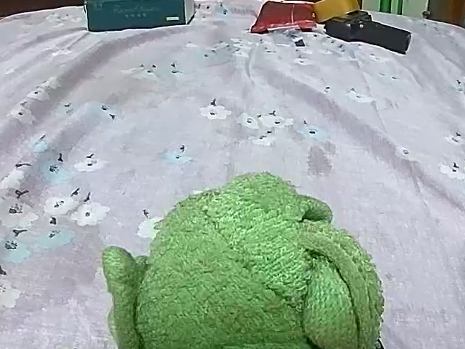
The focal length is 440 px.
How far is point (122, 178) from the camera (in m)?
0.27
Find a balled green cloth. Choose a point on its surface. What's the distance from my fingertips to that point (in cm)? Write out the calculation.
Where the fingertips would meet: at (251, 332), depth: about 13.1 cm
Balled green cloth: at (247, 292), depth: about 9.2 cm
Forward = object depth - fingertip depth = 9.2 - 13.1 = -3.9 cm
Right of the fingertips: about -0.1 cm
Down from the fingertips: about -1.9 cm
Total distance = sqrt(forward^2 + right^2 + down^2) = sqrt((-3.9)^2 + (-0.1)^2 + (-1.9)^2) = 4.3 cm
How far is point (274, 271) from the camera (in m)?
0.09
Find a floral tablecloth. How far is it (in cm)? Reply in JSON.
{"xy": [39, 141], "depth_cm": 27.7}
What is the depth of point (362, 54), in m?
0.49
